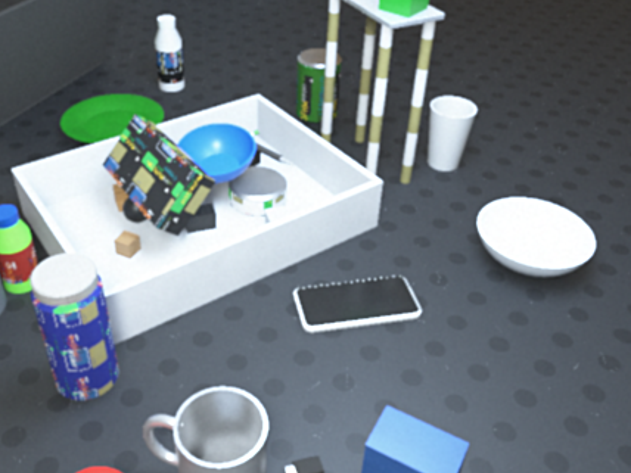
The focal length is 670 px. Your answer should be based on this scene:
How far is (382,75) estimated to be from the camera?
884mm

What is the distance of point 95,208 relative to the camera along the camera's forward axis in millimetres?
939

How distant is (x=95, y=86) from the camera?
1.238 meters

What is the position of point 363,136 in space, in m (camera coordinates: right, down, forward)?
(0.078, -0.167, 1.115)

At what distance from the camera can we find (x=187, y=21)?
1.506m

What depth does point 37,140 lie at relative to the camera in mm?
1078

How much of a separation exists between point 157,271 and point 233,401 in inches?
7.89

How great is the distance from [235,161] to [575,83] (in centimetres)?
73.9

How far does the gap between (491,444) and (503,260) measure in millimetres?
250

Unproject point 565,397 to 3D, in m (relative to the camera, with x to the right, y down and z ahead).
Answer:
(0.261, 0.167, 0.733)

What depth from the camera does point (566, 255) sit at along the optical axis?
90.0cm

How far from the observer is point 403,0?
2.737 feet

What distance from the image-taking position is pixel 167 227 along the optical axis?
2.704ft

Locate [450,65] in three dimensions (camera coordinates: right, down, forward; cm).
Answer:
(27.2, -34.8, 137.0)

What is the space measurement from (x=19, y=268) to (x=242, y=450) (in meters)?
0.355

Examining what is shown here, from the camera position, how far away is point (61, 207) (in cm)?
93.8
